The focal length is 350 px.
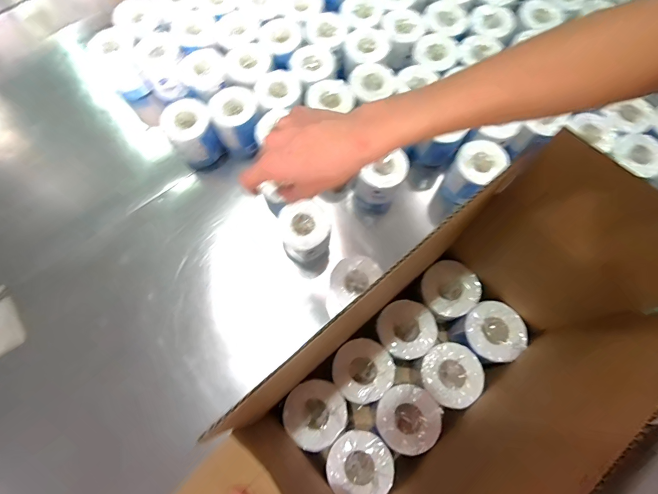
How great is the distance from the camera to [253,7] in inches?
31.98

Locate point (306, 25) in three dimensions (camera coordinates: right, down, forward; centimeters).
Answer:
(-4.9, -48.7, 78.2)

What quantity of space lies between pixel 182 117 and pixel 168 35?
225 millimetres

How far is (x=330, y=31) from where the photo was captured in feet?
2.553

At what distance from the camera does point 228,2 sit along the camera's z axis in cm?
81.8

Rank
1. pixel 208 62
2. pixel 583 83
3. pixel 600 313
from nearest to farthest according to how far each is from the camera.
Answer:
pixel 583 83, pixel 600 313, pixel 208 62

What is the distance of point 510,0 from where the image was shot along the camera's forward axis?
2.594ft

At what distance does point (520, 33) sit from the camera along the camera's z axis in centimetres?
77.2

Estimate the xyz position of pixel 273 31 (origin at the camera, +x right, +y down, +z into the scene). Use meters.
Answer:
(-0.125, -0.481, 0.792)

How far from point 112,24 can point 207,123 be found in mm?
371

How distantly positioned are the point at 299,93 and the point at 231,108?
14.2 centimetres

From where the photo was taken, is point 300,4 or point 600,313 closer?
point 600,313

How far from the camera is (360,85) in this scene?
73.3 cm

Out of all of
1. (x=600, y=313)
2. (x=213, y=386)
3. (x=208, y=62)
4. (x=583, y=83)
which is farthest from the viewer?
(x=208, y=62)

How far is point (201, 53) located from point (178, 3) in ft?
0.484

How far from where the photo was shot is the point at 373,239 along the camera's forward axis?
2.582ft

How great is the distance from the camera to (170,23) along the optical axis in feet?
2.588

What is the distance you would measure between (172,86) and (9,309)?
1.854 feet

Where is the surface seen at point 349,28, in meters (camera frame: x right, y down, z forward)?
(0.046, -0.478, 0.778)

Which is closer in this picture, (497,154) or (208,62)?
(497,154)

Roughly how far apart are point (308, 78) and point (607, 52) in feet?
1.916

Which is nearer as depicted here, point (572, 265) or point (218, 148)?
point (572, 265)

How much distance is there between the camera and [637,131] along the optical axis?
68.5cm
